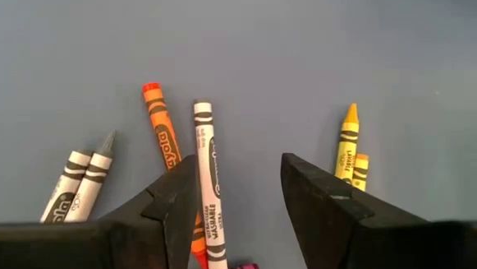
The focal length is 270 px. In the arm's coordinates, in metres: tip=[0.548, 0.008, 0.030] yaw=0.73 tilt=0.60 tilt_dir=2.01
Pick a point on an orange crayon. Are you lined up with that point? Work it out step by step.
Orange crayon: at (160, 130)
Spot straight below the gripper: (224, 173)
Gap right in the image ~ -0.032 m
Gap up in the image ~ 0.019 m
Image right, in the arm's axes = (cos(yaw), sin(yaw)) = (cos(0.73), sin(0.73)) = (0.745, 0.667)
Image up, in the arm's axes = (-sin(yaw), cos(yaw)) = (-0.667, 0.745)
Move = gap right * image right + gap up * image up = -0.032 * (0.745, 0.667) + 0.019 * (-0.667, 0.745) = (-0.037, -0.007) m
New position = tip + move = (0.548, 0.008) + (-0.037, -0.007) = (0.511, 0.001) m
Length of the move = sqrt((-0.037)**2 + (-0.007)**2) = 0.038 m
Lined up (within 0.02 m)? 0.038 >= 0.02, so no
